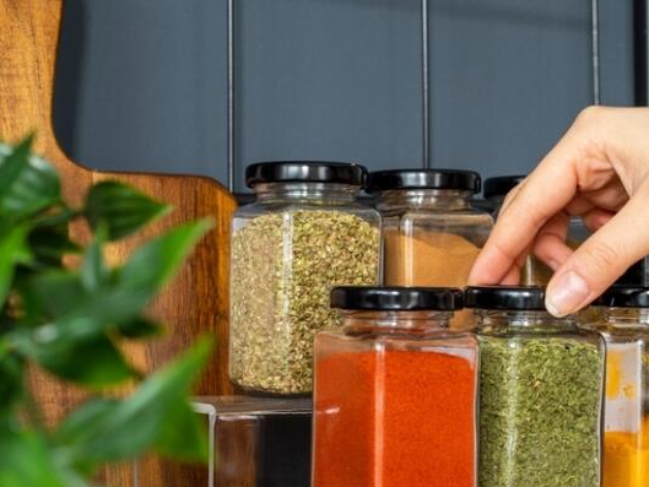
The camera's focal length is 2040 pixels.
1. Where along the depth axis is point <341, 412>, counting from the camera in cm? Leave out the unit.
80.0
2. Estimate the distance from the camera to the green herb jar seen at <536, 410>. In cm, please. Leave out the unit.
83.0
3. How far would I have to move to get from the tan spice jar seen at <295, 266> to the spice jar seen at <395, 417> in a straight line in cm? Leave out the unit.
8.9
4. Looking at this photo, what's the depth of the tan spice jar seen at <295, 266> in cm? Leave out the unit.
83.7
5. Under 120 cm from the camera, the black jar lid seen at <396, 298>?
Yep.
